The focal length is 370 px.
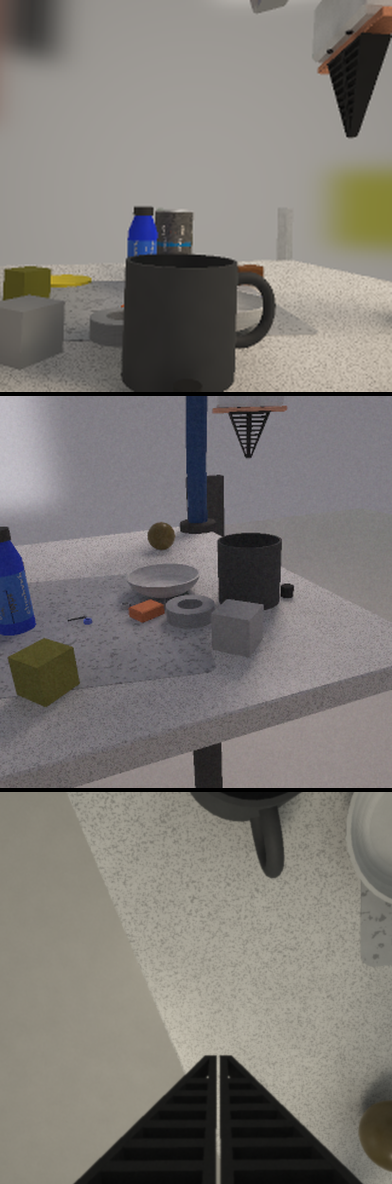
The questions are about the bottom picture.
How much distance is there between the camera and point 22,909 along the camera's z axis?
1.220 m

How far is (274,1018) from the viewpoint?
0.300 meters

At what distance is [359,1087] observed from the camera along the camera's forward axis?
12.58 inches

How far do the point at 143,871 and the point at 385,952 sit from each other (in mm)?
193

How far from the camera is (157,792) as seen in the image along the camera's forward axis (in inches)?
9.71

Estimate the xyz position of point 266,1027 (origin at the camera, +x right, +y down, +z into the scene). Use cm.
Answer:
(5.9, 3.3, 30.3)

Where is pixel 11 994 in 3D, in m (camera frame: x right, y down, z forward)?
(-0.628, 0.024, 1.324)

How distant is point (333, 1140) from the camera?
0.341m

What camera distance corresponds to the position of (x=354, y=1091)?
321mm

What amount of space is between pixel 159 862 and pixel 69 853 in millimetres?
1012

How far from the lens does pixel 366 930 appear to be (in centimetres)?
27.0

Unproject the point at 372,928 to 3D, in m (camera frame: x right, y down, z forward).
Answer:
(0.135, -0.045, 0.270)

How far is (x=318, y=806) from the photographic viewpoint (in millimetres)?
244

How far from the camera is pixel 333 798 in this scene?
0.242 m
